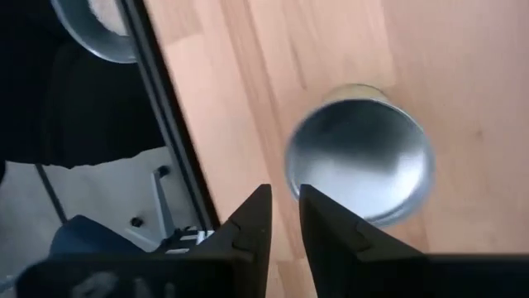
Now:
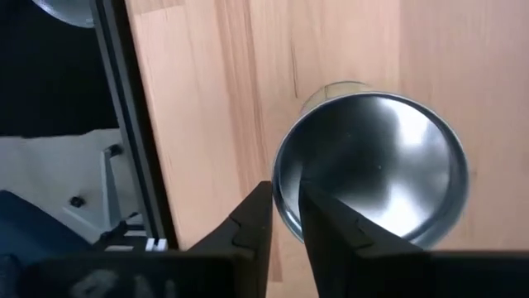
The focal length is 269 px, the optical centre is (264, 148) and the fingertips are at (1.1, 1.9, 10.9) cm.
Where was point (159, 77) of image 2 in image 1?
[191, 96]
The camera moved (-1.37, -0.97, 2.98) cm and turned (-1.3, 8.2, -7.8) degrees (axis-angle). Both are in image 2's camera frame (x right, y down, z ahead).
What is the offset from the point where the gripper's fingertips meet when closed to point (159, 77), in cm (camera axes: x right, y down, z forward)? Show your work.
Same point in image 1: (191, 96)
Lens distortion: small
With the camera's turn undone = (191, 96) rotated by (1.3, -8.2, 7.8) degrees = (156, 74)
Disparity in x = 156 - 159 = -3 px, too small to triangulate
Depth ≈ 20.7 cm
Right of the camera = (x - centre x) × depth / focal length = (159 - 264) × 20.7 / 269 = -8.1 cm
Down from the camera = (y - centre y) × depth / focal length = (77 - 148) × 20.7 / 269 = -5.5 cm
Offset = (right, down, depth) - fingertips = (-8.1, -5.5, 20.7) - (1.1, 1.9, 10.9) = (-9.2, -7.4, 9.8) cm
Between the fingers? no
